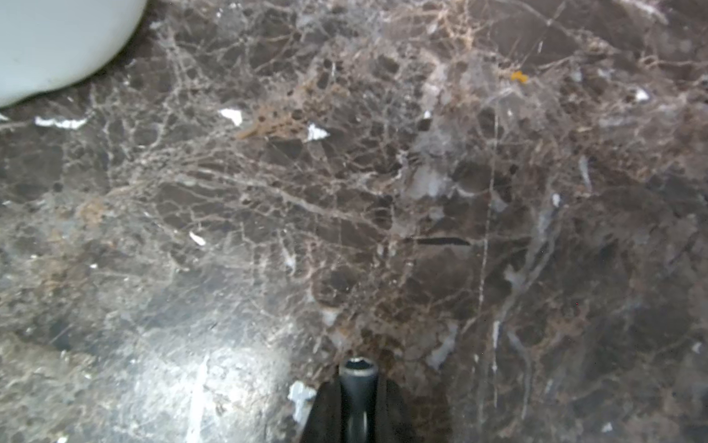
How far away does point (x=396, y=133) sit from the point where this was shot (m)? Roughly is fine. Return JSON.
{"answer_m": 0.10}
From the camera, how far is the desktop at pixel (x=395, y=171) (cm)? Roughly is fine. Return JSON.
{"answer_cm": 10}
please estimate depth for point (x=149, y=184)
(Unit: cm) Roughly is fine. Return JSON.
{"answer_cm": 10}
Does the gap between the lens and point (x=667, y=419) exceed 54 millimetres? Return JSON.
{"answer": true}
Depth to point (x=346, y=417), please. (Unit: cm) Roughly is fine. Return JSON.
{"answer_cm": 9}
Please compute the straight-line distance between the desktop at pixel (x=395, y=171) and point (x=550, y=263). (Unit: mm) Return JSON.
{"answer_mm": 58}
